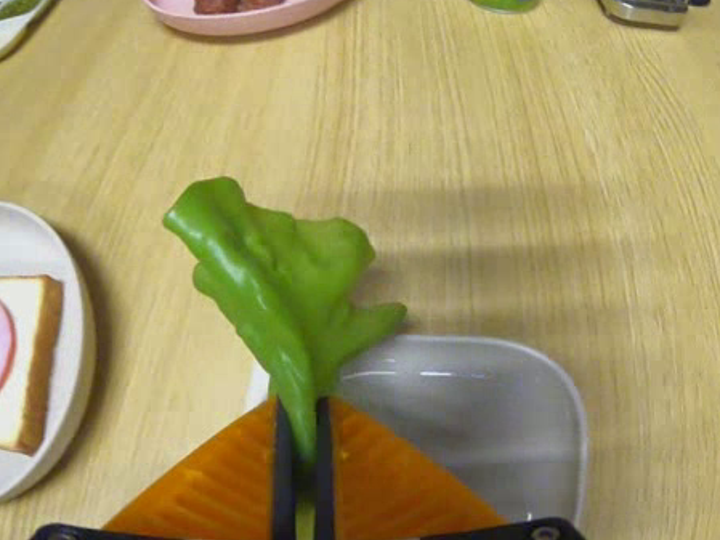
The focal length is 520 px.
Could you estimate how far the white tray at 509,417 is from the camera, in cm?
20.7

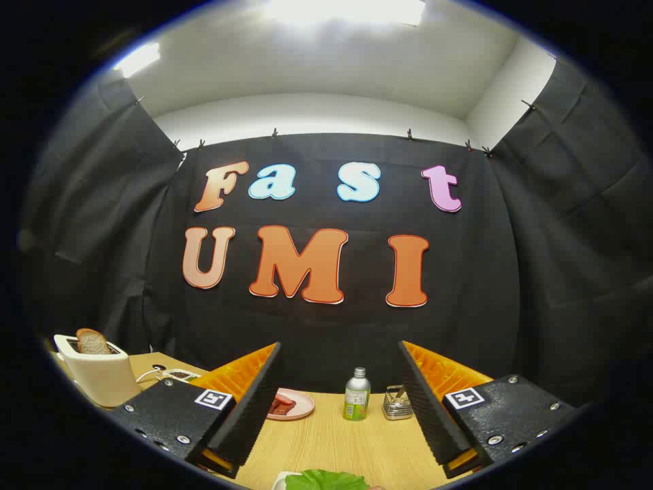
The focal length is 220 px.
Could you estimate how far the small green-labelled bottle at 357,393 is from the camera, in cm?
39.1

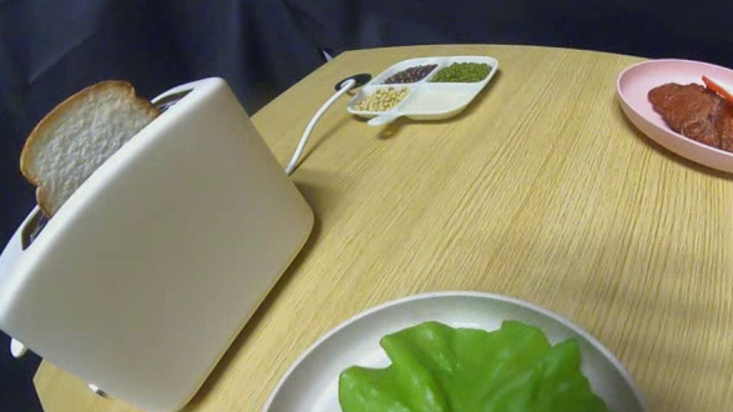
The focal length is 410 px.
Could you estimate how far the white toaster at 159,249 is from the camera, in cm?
22.3

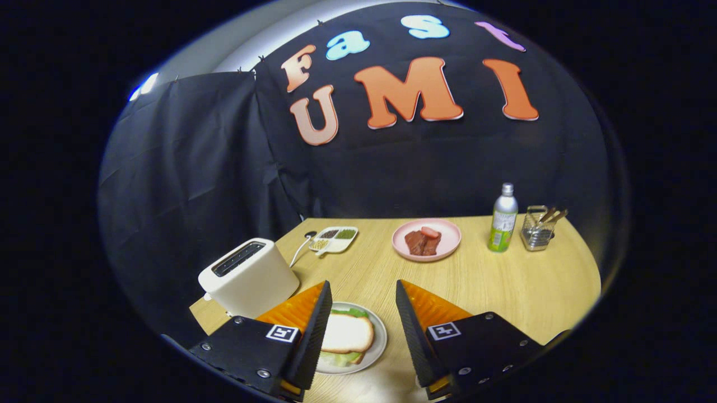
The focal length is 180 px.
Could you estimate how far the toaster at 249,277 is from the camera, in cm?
29.9

